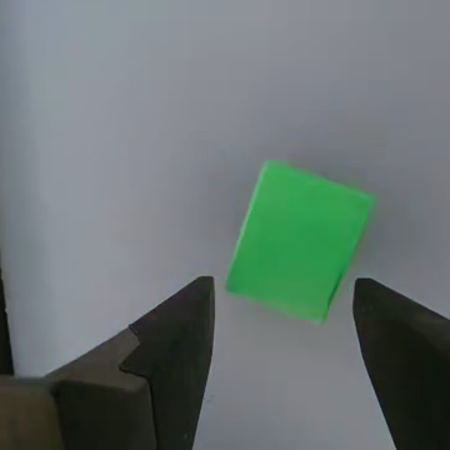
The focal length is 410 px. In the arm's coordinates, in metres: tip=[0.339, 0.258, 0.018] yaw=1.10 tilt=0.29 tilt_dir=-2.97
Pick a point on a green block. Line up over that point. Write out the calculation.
Green block: at (298, 241)
Where the gripper would land: (288, 299)
Offset right in the image ~ 0.003 m
Offset up in the image ~ 0.017 m
Image right, in the arm's axes = (cos(yaw), sin(yaw)) = (cos(1.10), sin(1.10)) = (0.454, 0.891)
Image up, in the arm's axes = (-sin(yaw), cos(yaw)) = (-0.891, 0.454)
Move = offset right * image right + offset up * image up = 0.003 * (0.454, 0.891) + 0.017 * (-0.891, 0.454) = (-0.014, 0.010) m
Target = tip + move = (0.339, 0.258) + (-0.014, 0.010) = (0.325, 0.268) m
Distance to move = sqrt((-0.014)**2 + 0.010**2) = 0.017 m
Lined up to begin with (within 0.02 m)? 0.017 < 0.02, so yes
